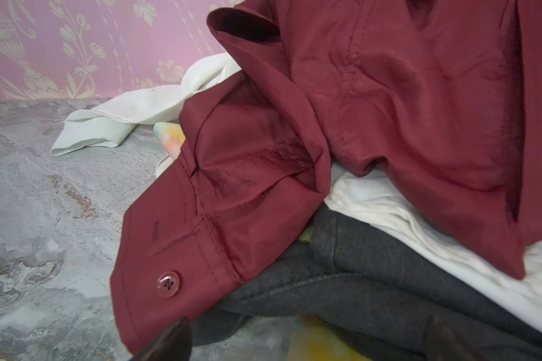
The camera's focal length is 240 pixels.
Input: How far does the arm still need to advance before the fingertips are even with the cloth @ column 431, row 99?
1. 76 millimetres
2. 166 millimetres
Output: 1. 76 millimetres
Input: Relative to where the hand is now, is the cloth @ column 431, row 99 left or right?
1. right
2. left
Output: 1. right
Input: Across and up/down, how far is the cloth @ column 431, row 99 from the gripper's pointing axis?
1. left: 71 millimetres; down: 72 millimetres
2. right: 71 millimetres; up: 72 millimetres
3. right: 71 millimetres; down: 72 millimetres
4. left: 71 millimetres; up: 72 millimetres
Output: 2. right: 71 millimetres; up: 72 millimetres
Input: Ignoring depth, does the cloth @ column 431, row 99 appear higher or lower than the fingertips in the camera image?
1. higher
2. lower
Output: 1. higher
